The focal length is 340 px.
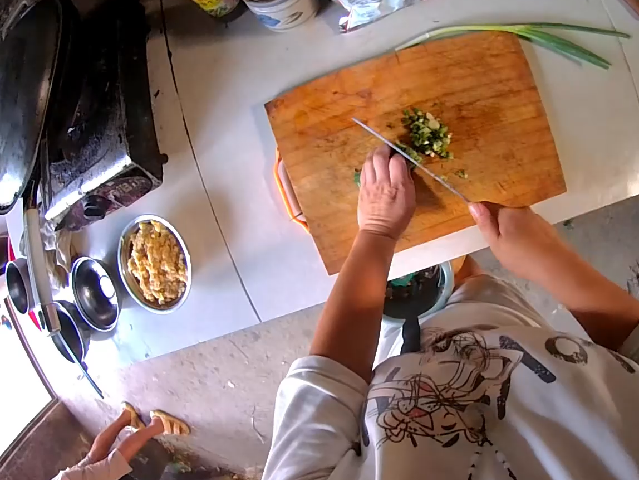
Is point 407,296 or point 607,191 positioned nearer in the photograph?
point 607,191

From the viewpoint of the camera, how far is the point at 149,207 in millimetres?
548

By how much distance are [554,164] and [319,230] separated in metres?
0.375

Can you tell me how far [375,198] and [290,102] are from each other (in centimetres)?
19.2

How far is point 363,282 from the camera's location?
0.395 m

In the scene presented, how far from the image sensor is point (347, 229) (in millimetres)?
500

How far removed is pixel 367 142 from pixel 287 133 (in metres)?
0.117

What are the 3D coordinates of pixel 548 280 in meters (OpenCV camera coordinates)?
(0.219, 0.037, 0.275)

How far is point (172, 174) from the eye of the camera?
54.3cm

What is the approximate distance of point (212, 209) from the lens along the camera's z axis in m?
0.548

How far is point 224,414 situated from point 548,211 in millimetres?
1721

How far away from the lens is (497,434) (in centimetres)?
18.1

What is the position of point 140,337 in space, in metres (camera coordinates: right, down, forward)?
(-0.396, 0.194, 0.643)

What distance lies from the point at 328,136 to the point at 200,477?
2.304m

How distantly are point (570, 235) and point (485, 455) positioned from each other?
1350 mm

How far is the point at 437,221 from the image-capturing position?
18.60 inches

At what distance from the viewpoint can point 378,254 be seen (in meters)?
0.422

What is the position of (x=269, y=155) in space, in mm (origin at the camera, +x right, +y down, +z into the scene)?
(-80, -129, 514)

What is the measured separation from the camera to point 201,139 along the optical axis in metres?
0.531

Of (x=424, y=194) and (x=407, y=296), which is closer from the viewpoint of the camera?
(x=424, y=194)
